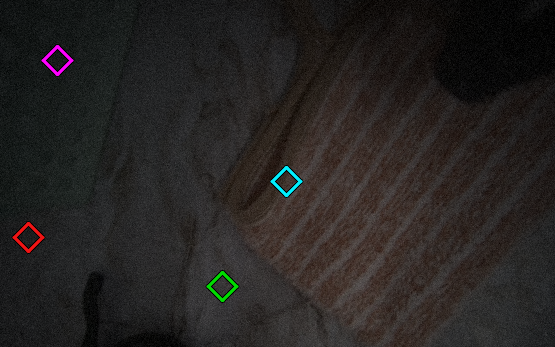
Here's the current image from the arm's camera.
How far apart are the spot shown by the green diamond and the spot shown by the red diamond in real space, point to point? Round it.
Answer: Approximately 16 cm.
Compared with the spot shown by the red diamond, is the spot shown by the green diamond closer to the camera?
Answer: Yep.
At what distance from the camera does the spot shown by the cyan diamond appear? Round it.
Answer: Approximately 16 cm.
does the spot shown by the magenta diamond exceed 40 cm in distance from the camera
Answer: Nope.
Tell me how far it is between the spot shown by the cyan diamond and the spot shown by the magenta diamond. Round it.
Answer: Approximately 13 cm.
